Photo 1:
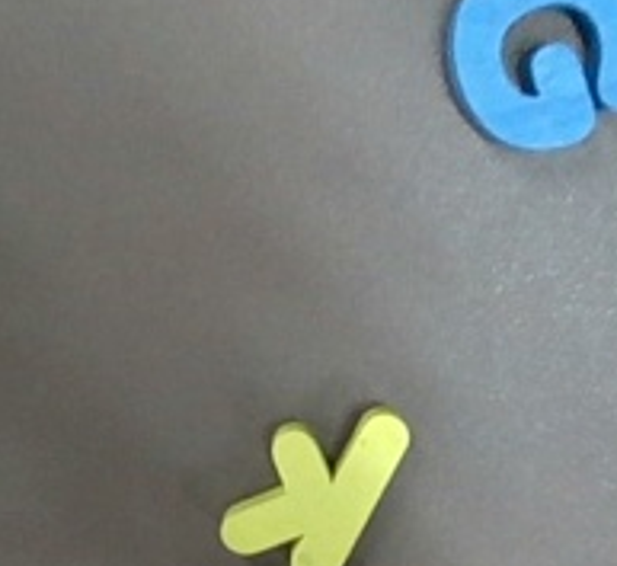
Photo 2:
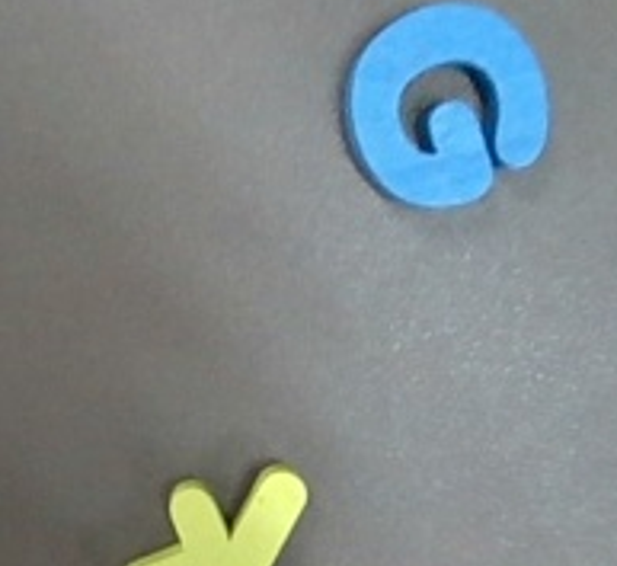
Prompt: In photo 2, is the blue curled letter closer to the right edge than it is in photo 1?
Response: no

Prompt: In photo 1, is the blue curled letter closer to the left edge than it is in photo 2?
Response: no

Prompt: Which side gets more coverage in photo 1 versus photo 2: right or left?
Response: left

